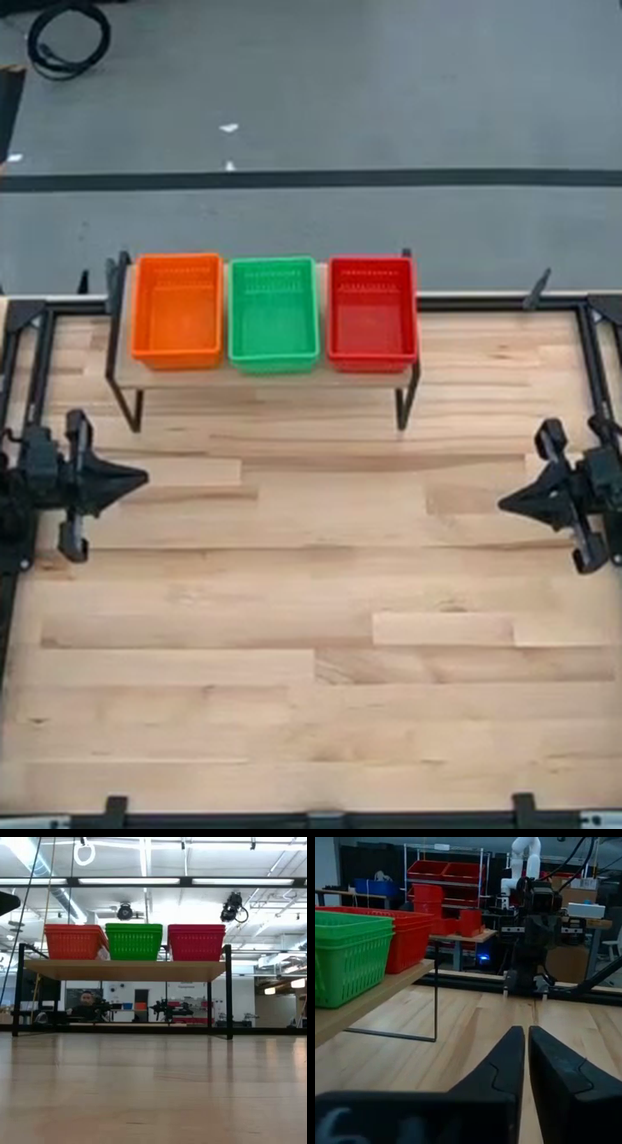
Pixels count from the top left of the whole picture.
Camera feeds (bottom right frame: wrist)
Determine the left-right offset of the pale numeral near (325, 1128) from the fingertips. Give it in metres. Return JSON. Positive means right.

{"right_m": -0.032}

